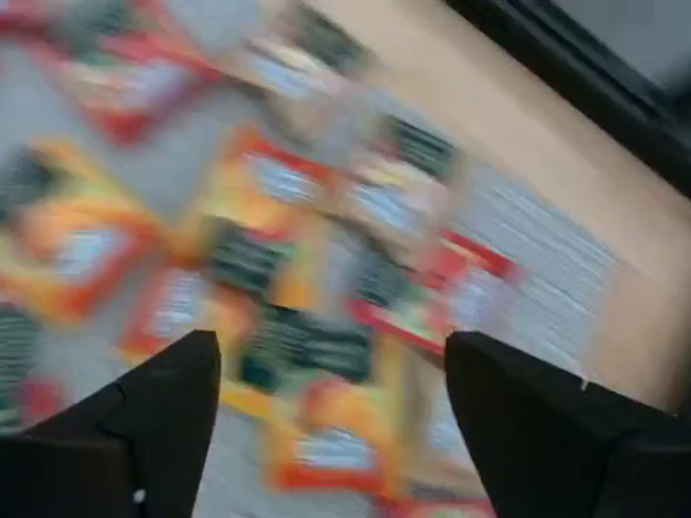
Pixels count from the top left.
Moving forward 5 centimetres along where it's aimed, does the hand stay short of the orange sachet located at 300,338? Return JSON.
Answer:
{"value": true}
